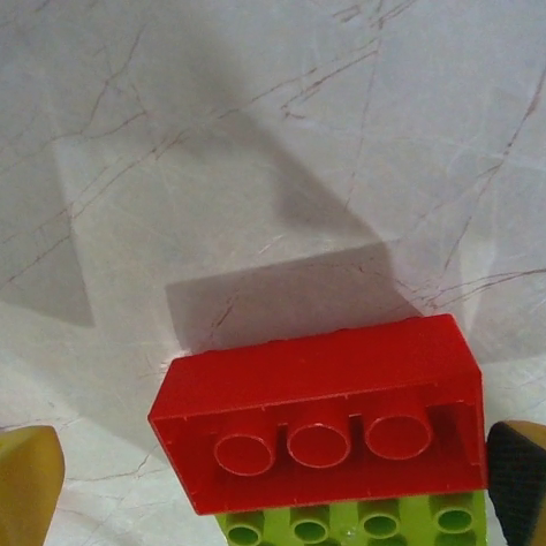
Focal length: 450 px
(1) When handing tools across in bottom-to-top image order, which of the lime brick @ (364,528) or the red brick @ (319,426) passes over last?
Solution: the red brick
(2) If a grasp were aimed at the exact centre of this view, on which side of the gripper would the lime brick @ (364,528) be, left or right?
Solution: right
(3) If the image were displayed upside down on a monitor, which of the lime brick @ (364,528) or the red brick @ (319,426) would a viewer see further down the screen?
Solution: the red brick
